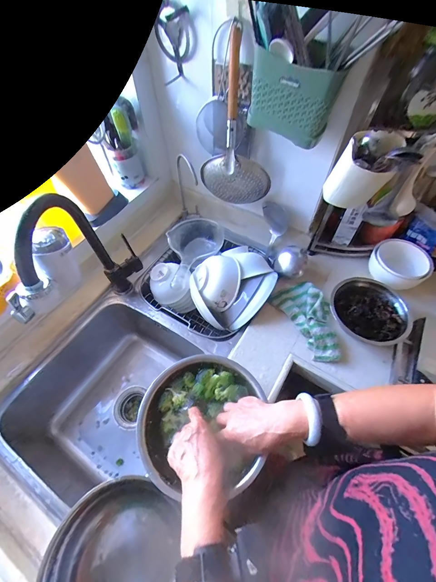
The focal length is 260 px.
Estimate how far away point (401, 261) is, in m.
0.644
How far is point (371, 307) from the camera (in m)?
0.597
